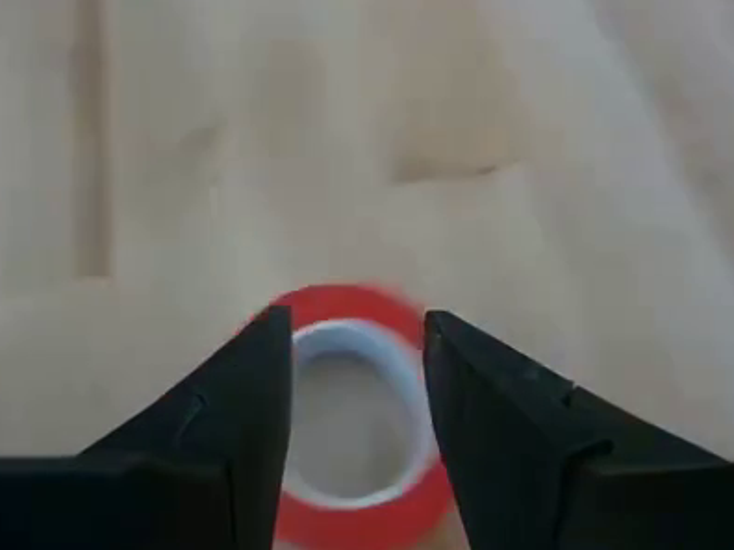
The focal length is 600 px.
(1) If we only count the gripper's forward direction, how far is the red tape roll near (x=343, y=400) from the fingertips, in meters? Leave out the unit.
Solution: 0.045
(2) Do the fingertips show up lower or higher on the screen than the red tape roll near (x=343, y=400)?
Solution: higher
